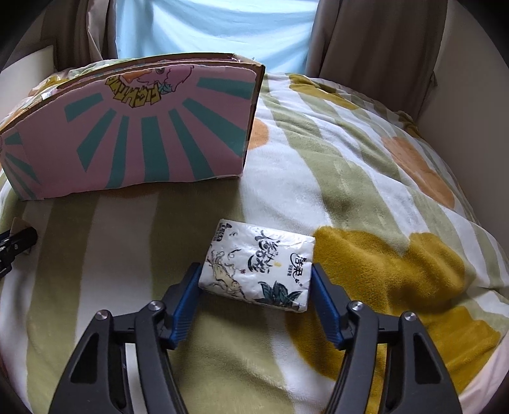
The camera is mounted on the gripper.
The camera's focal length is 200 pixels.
- What's the camera's distance to the white tissue pack at (257, 264)? Measure in inches. Leave out the unit.
= 4.1
- How about the white tissue pack at (257, 264), does it exceed 5.1 inches across?
= No.
- Measure the white tissue pack at (257, 264) to the soft blanket at (365, 178), straight line. Measure in inches. Leave out the unit.
= 6.2
